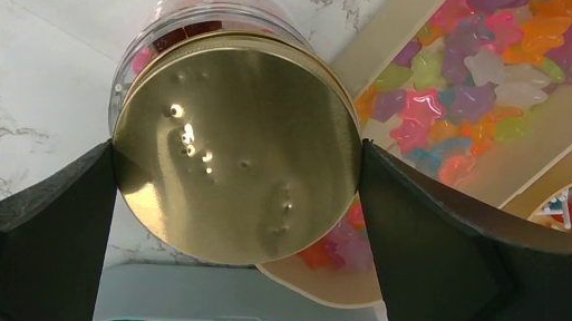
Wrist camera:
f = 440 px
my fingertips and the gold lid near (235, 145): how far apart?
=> It measures 1.6 cm.
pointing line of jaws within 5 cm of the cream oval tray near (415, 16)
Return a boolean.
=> false
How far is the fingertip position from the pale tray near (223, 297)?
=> Around 13.2 cm to the pale tray near (223, 297).
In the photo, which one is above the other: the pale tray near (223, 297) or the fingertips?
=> In the photo, the fingertips are above the pale tray near (223, 297).
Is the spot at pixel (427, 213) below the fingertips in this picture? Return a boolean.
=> True.
